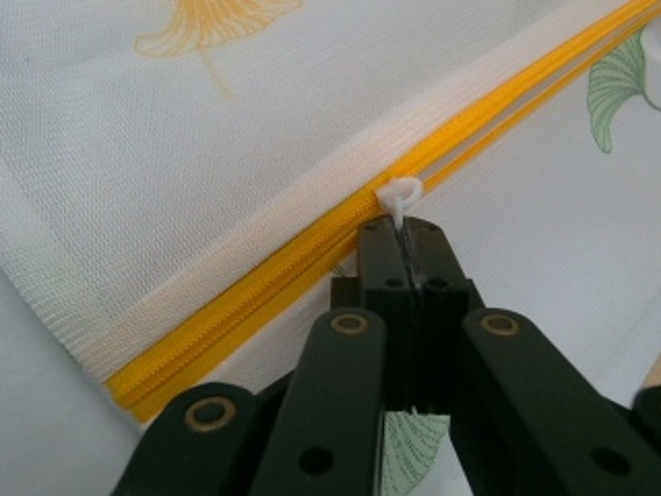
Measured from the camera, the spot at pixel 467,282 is 3.3 inches away.
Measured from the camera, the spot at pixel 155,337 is 3.7 inches away.
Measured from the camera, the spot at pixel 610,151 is 7.1 inches away.
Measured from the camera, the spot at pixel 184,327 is 3.8 inches away.
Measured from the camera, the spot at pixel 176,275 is 3.9 inches away.
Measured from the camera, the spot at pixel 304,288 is 4.4 inches away.
